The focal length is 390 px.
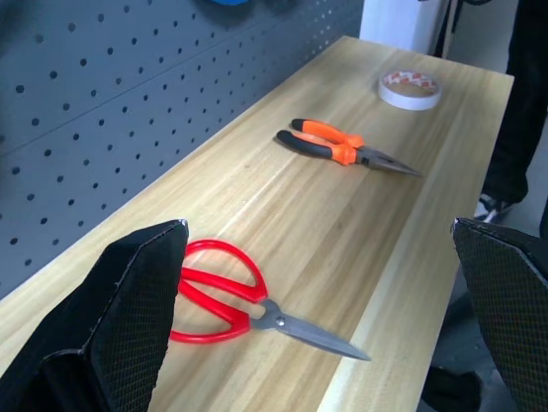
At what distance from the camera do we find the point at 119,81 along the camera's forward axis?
31.8 centimetres

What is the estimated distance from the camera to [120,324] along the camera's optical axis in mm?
67

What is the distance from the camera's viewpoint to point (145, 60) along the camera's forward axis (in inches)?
13.04

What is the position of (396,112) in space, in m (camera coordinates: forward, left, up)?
(0.491, -0.156, 0.120)

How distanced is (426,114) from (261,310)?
346 millimetres

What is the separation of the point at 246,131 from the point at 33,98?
9.19 inches

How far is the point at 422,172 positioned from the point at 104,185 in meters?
0.310

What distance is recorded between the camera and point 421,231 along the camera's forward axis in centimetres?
34.4

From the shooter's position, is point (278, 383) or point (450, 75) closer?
point (278, 383)

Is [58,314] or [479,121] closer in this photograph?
[58,314]

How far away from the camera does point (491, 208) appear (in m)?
1.220

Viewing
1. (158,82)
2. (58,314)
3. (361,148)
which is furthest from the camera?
(361,148)

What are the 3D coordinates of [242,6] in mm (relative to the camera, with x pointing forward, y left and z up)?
(420, 34, 218)

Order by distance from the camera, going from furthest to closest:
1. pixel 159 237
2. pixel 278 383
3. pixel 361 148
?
pixel 361 148
pixel 278 383
pixel 159 237

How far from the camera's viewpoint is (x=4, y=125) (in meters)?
0.252

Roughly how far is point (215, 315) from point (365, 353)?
10.9 cm

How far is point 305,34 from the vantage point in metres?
0.557

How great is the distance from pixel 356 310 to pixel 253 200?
0.141 metres

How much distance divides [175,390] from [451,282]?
0.219 meters

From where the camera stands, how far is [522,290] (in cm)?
7.3

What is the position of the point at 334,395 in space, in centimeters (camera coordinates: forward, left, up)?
(24.5, -3.8, -12.0)

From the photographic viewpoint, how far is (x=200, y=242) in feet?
1.071

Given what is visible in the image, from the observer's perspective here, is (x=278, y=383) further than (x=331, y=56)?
No
